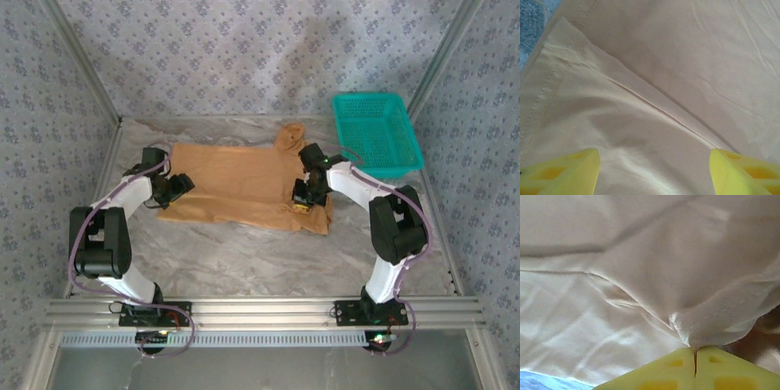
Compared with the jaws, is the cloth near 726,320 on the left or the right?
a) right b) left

a) right

